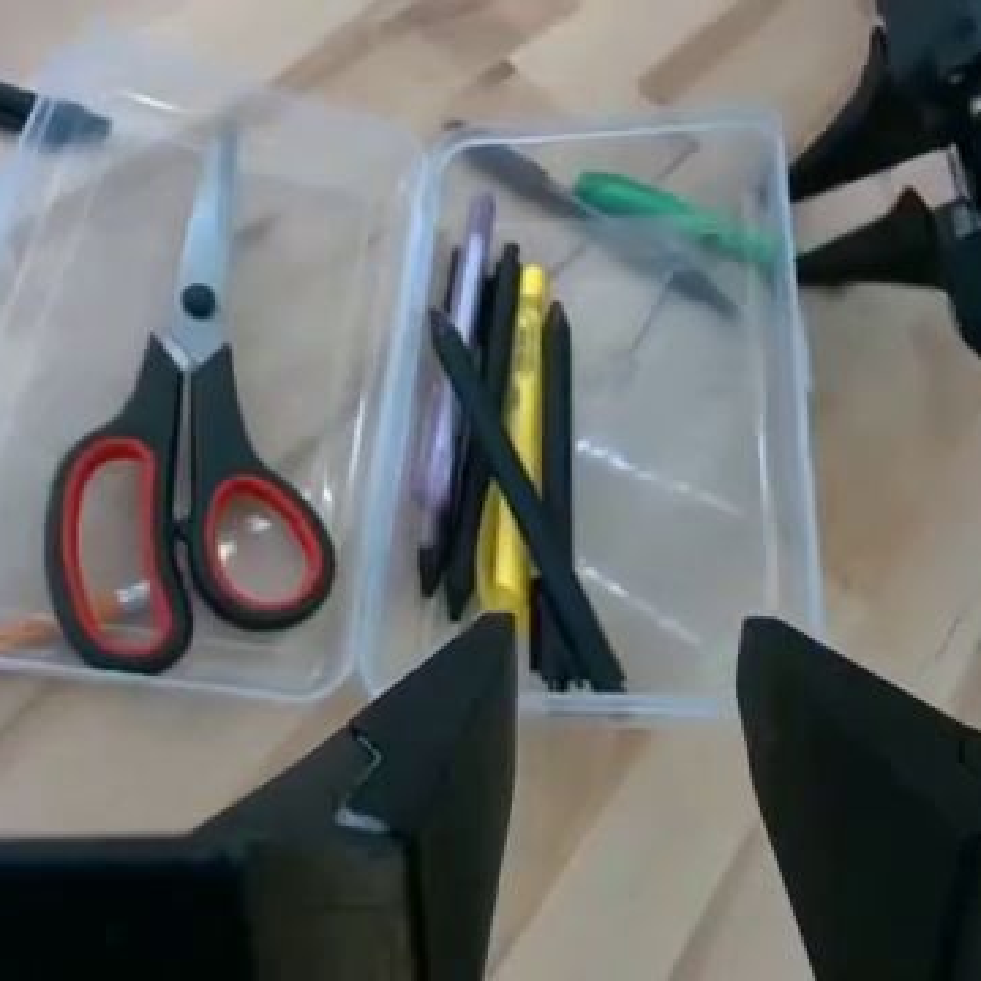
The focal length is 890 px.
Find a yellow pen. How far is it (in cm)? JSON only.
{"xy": [502, 559], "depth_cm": 26.8}
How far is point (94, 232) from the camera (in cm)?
29.4
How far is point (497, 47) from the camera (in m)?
0.396
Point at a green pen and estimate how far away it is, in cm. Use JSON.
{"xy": [617, 194], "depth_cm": 37.0}
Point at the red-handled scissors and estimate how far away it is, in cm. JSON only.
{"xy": [189, 344], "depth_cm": 27.6}
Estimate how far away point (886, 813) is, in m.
0.069
